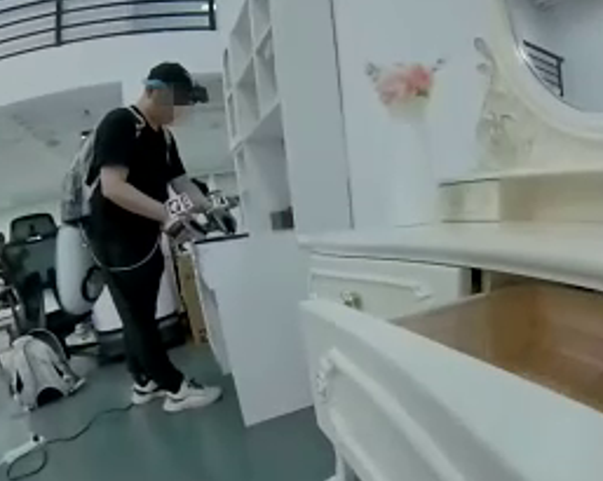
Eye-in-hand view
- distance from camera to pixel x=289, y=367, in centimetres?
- 138.6 centimetres.
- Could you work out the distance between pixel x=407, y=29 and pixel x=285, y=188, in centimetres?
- 112.3 centimetres.
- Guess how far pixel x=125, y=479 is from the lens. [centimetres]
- 106.3 centimetres.
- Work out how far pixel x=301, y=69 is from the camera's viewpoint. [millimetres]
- 1374 millimetres.
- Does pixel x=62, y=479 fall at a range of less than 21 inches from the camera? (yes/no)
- No.
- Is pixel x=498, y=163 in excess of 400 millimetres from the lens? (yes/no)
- Yes.
